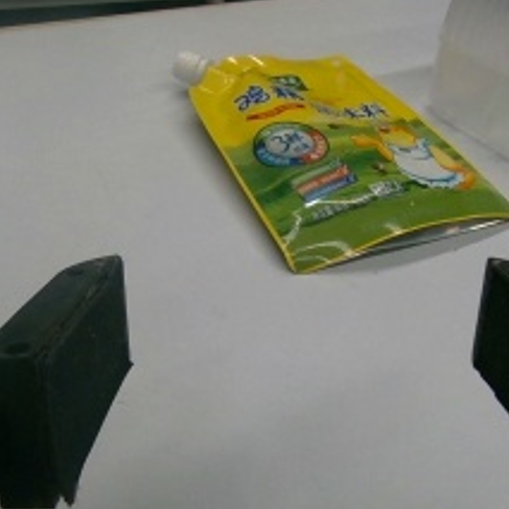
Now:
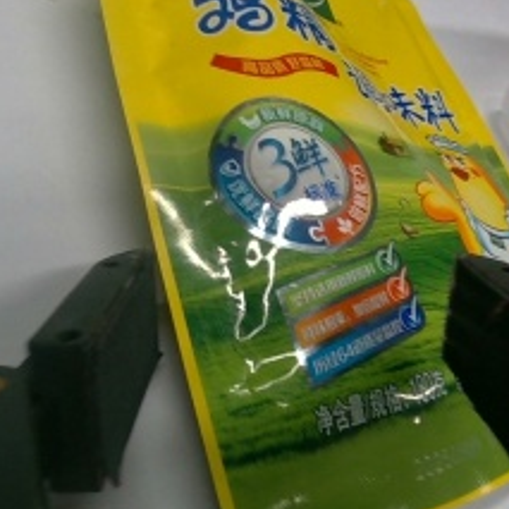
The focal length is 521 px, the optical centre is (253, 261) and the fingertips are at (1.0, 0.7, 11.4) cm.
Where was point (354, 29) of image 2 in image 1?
[320, 89]
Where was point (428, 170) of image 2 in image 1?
[360, 131]
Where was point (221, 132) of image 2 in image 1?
[255, 140]
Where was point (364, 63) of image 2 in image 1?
[326, 102]
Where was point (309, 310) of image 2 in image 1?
[301, 184]
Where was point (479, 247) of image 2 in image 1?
[390, 153]
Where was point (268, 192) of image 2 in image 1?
[278, 153]
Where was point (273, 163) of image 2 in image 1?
[278, 144]
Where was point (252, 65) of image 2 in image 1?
[263, 115]
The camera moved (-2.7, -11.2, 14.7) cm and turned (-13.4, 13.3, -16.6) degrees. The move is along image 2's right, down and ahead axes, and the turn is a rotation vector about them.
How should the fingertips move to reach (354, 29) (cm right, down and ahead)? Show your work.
Match in image 1: (320, 89)
Lens distortion: small
Corrected for the turn = (320, 89) rotated by (13.4, -13.3, 16.6) degrees = (270, -43)
Disparity in x = 270 - 354 = -84 px
Pixels from centre = 270 - 253 = 17 px
Depth = (focal length · move right - pixels from centre · move ahead) / disparity = (521 · (-2.7) - 17 · 14.7) / (-84) = (-1406.7 - 249.9) / (-84) = -1656.6 / (-84) = 19.7 cm
Right of the camera = (x - centre x) · depth / focal length = (354 - 253) · 19.7 / 521 = 3.8 cm
Down from the camera = (y - centre y) · depth / focal length = (29 - 261) · 19.7 / 521 = -8.8 cm
From the fingertips = (right, down, depth) - fingertips = (3.8, -8.8, 19.7) - (1.0, 0.7, 11.4) = (2.8, -9.5, 8.3) cm
Between the fingers? no
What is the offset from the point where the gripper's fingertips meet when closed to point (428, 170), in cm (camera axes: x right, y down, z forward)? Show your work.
Match in image 1: (360, 131)
Lens distortion: small
Corrected for the turn = (360, 131) rotated by (13.4, -13.3, 16.6) degrees = (295, 20)
Disparity in y = 20 - 170 = -150 px
Pixels from centre = 20 - 261 = -241 px
Depth = (focal length · move down - pixels from centre · move ahead) / disparity = (521 · (-11.2) - (-241) · 14.7) / (-150) = (-5835.2 - (-3542.7)) / (-150) = -2292.5 / (-150) = 15.3 cm
Right of the camera = (x - centre x) · depth / focal length = (428 - 253) · 15.3 / 521 = 5.1 cm
Down from the camera = (y - centre y) · depth / focal length = (170 - 261) · 15.3 / 521 = -2.7 cm
From the fingertips = (right, down, depth) - fingertips = (5.1, -2.7, 15.3) - (1.0, 0.7, 11.4) = (4.1, -3.4, 3.9) cm
Between the fingers? no
